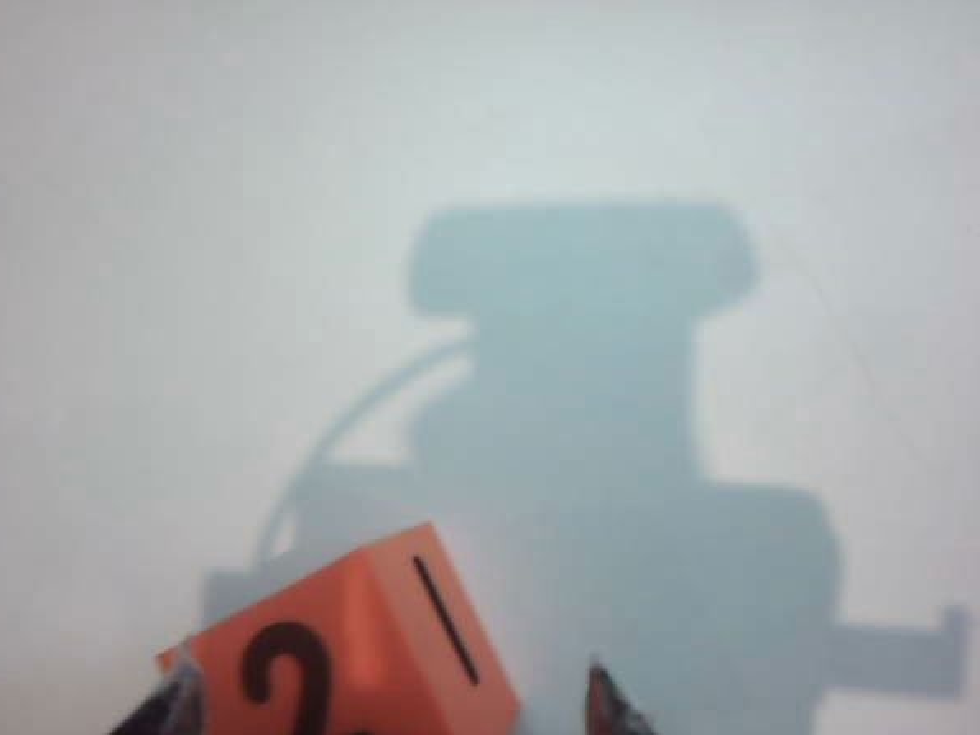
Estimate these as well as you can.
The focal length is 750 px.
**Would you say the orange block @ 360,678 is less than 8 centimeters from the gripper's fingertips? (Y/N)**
Y

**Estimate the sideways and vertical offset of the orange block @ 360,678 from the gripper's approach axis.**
left by 1.1 centimeters, then down by 4.0 centimeters

